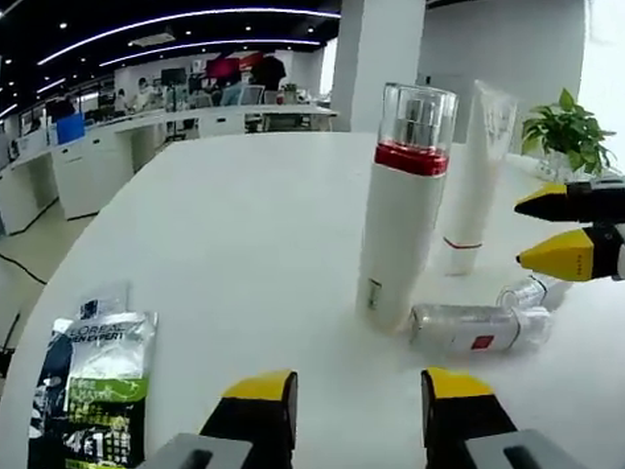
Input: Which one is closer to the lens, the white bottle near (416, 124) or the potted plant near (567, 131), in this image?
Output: white bottle
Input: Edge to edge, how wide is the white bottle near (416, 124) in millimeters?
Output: 41
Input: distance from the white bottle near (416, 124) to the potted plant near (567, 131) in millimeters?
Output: 978
